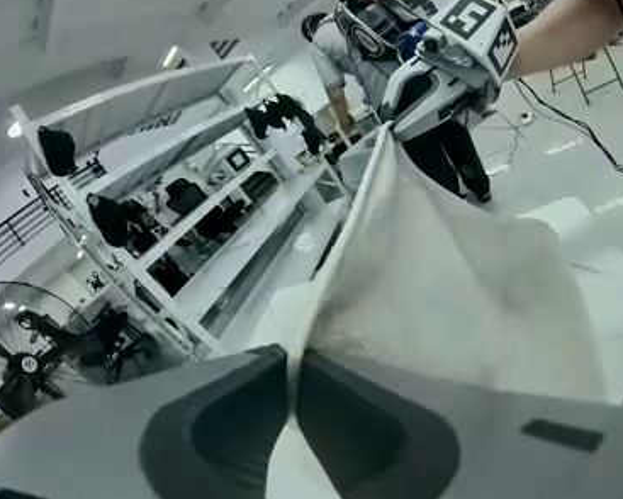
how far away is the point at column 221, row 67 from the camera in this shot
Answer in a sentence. It's 169 cm away.
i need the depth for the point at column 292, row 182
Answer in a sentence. That's 253 cm.
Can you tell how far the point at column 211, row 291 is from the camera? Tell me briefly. Depth: 133 cm.
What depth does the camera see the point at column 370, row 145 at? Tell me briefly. Approximately 168 cm.
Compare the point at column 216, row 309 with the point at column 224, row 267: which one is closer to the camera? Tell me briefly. The point at column 224, row 267, I think.
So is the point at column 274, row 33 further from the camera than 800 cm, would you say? No
